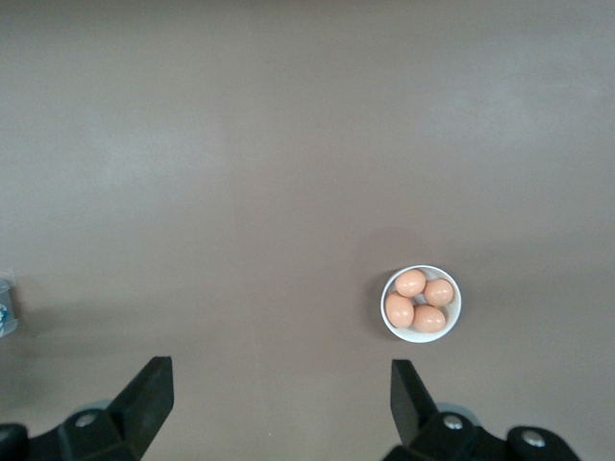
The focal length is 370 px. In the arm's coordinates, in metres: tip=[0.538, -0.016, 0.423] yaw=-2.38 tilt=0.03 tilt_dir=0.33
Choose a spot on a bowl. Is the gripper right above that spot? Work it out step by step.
Bowl: at (432, 273)
Spot straight below the gripper: (308, 242)
Gap right in the image ≈ 0.190 m
Gap up in the image ≈ -0.046 m
Image right, in the arm's axes = (cos(yaw), sin(yaw)) = (cos(-2.38), sin(-2.38)) = (-0.724, -0.690)
Image up, in the arm's axes = (-sin(yaw), cos(yaw)) = (0.690, -0.724)
Move = gap right · image right + gap up · image up = 0.190 · (-0.724, -0.690) + (-0.046) · (0.690, -0.724) = (-0.169, -0.098) m
Target = tip + move = (0.538, -0.016) + (-0.169, -0.098) = (0.369, -0.114) m
Distance to move = √((-0.169)² + (-0.098)²) = 0.195 m
Lined up (within 0.02 m)? 0.195 ≥ 0.02, so no
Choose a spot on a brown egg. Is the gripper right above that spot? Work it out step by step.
Brown egg: at (398, 306)
Spot straight below the gripper: (308, 242)
Gap right in the image ≈ 0.134 m
Gap up in the image ≈ -0.092 m
Image right, in the arm's axes = (cos(yaw), sin(yaw)) = (cos(-2.38), sin(-2.38)) = (-0.724, -0.690)
Image up, in the arm's axes = (-sin(yaw), cos(yaw)) = (0.690, -0.724)
Move = gap right · image right + gap up · image up = 0.134 · (-0.724, -0.690) + (-0.092) · (0.690, -0.724) = (-0.160, -0.026) m
Target = tip + move = (0.538, -0.016) + (-0.160, -0.026) = (0.378, -0.042) m
Distance to move = √((-0.160)² + (-0.026)²) = 0.162 m
Lined up (within 0.02 m)? 0.162 ≥ 0.02, so no
